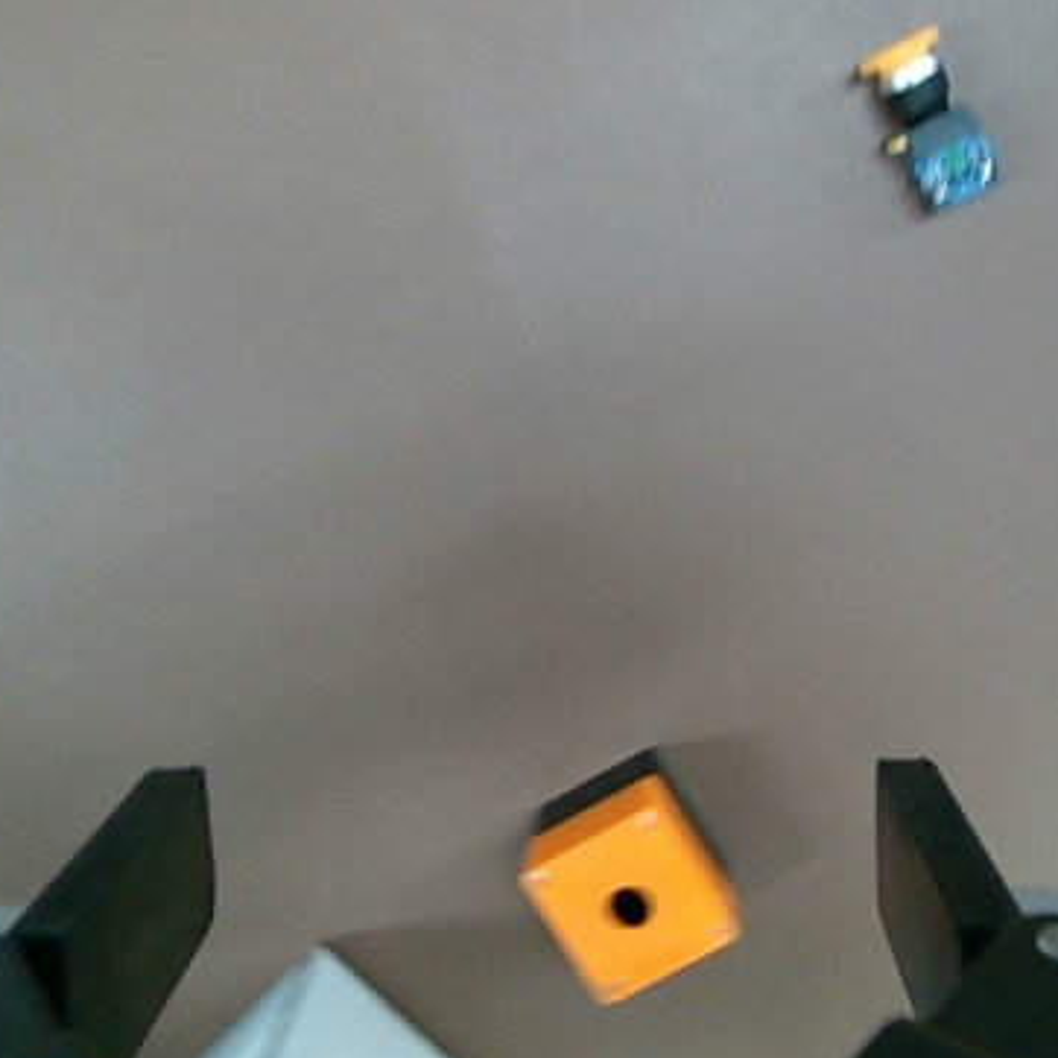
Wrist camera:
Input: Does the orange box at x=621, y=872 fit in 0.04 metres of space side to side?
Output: no
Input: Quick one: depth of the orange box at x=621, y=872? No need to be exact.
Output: Maybe 0.52 metres.
